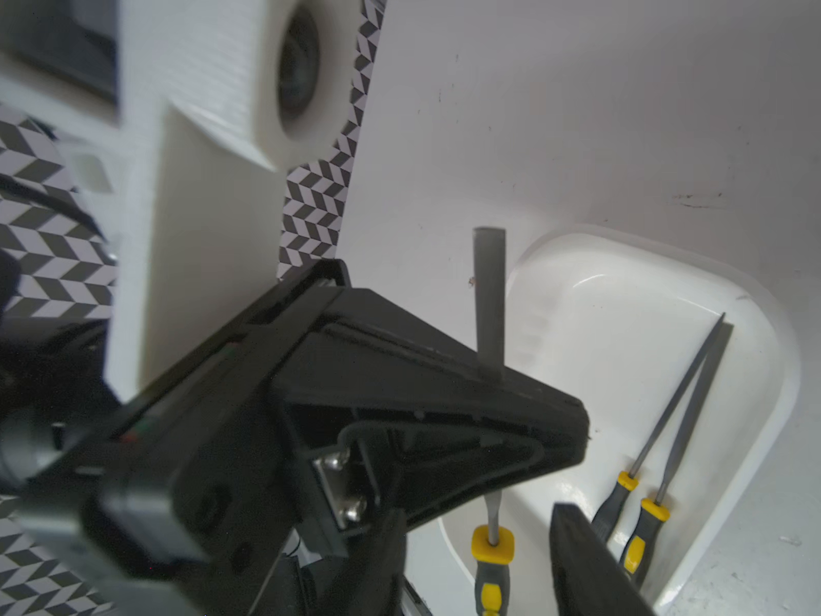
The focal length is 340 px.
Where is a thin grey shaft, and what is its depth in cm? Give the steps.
Pixel: (713, 360)
Endpoints: (657, 503), (727, 323)
Size in the image = √((727 − 657)² + (503 − 323)²) = 193 px
Actual size ≈ 11.5 cm
Depth = focal length × actual size / size in the image = 340 × 11.5 / 193 = 20.3 cm
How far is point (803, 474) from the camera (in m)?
0.185
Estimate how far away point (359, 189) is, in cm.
51.7
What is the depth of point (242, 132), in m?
0.054
